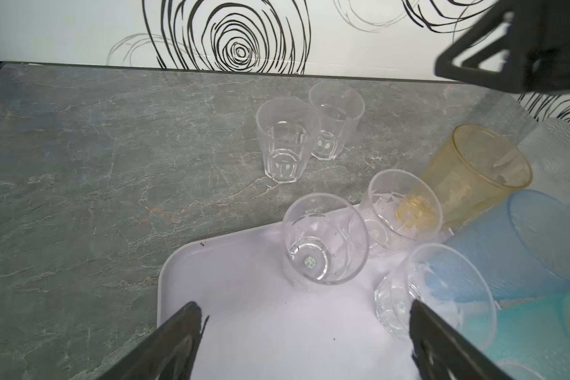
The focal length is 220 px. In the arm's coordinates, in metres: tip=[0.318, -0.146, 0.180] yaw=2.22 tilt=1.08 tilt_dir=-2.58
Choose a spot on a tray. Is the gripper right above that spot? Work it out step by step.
Tray: pixel (280, 332)
Where the gripper would land: (276, 336)
Offset right in the image ≈ 0.004 m
Offset up in the image ≈ 0.003 m
Image right, in the arm's axes = (cos(yaw), sin(yaw)) = (cos(2.22), sin(2.22)) = (-0.605, 0.797)
Image up, in the arm's axes = (-sin(yaw), cos(yaw)) = (-0.797, -0.605)
Move = offset right × image right + offset up × image up = 0.004 × (-0.605, 0.797) + 0.003 × (-0.797, -0.605) = (-0.005, 0.001) m
Goal = tip + move = (0.318, -0.146) + (-0.005, 0.001) = (0.313, -0.145) m
Distance to move = √((-0.005)² + 0.001²) = 0.005 m
Lined up (within 0.02 m)? 0.005 < 0.02, so yes
